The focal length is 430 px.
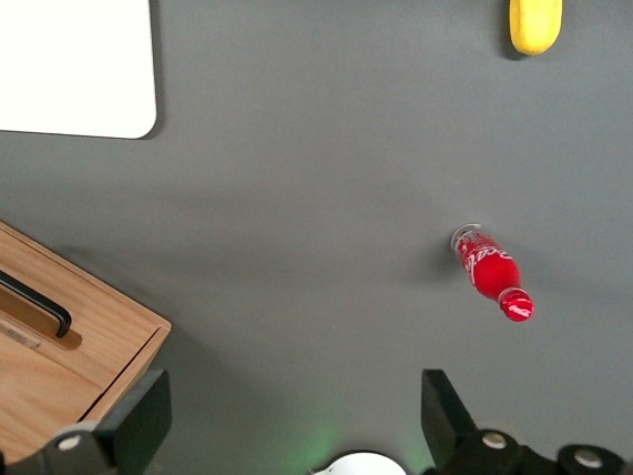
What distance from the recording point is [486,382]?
0.649 metres

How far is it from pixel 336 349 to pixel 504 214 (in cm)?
30.6

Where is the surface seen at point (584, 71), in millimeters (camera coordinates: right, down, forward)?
(315, -195, 493)

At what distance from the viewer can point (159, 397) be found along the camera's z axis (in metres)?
0.133

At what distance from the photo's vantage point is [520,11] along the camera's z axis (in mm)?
446

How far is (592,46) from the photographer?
48.4cm

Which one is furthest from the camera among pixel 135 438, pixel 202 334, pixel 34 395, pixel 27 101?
pixel 202 334

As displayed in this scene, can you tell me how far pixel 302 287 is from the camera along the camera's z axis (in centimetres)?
61.2

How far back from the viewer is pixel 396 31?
19.34 inches

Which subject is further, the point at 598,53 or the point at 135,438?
the point at 598,53

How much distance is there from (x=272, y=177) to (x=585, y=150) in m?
0.395

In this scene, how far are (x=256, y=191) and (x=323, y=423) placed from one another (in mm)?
393

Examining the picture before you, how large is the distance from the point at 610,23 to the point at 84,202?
2.265 ft

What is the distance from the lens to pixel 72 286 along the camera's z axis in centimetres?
58.5

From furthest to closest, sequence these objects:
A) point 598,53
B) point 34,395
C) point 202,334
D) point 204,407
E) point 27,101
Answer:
point 204,407
point 202,334
point 27,101
point 598,53
point 34,395

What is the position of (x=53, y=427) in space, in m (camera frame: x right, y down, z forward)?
(-0.261, 0.189, 0.424)

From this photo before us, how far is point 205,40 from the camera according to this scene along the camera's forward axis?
0.506 meters

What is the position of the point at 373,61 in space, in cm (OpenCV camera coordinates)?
(6.7, -20.9, 50.4)

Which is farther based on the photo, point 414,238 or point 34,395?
point 414,238

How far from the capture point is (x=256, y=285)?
2.017 ft

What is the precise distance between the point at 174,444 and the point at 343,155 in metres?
0.563

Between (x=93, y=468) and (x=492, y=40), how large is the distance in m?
0.548

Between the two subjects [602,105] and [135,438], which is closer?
[135,438]
